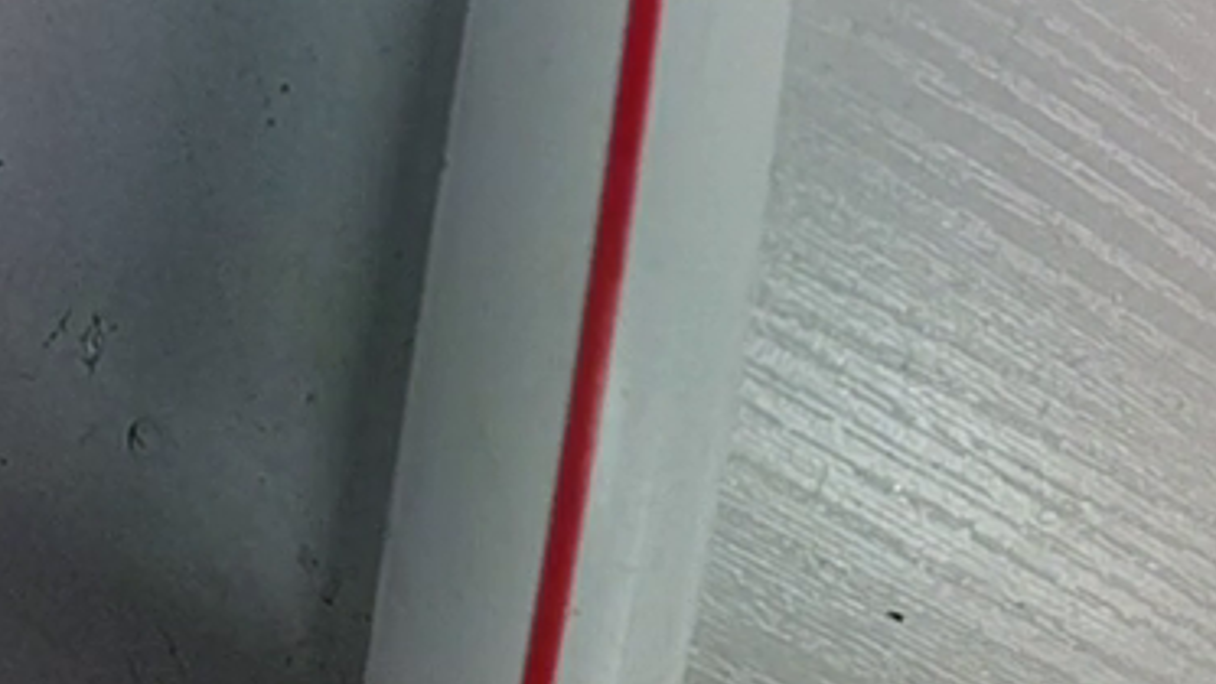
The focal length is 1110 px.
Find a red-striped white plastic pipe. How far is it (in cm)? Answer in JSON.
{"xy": [617, 105], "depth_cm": 8.9}
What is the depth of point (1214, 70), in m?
0.095
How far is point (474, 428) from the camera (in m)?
0.089
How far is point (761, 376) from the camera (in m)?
0.095
